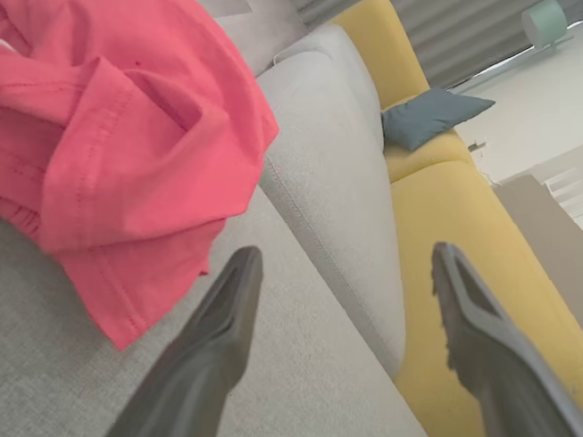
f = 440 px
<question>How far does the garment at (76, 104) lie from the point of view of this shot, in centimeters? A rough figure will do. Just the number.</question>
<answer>19</answer>
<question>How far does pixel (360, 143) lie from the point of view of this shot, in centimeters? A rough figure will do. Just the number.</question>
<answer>122</answer>
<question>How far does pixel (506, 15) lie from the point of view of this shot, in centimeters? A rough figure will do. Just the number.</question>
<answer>328</answer>
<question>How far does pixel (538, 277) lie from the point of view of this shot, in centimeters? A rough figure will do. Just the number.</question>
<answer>95</answer>
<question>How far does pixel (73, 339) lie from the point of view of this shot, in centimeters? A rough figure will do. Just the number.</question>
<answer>21</answer>
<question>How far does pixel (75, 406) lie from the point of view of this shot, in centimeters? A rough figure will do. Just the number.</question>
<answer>20</answer>
